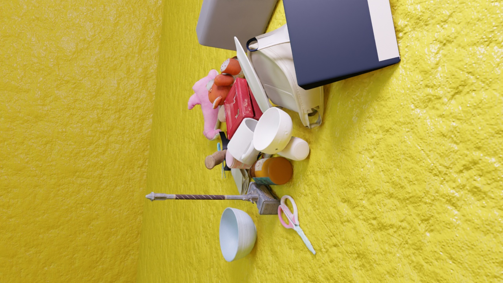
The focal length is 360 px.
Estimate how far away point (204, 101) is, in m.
1.271
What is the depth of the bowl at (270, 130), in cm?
80.3
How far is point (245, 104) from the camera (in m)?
1.019
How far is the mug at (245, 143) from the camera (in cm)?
95.3
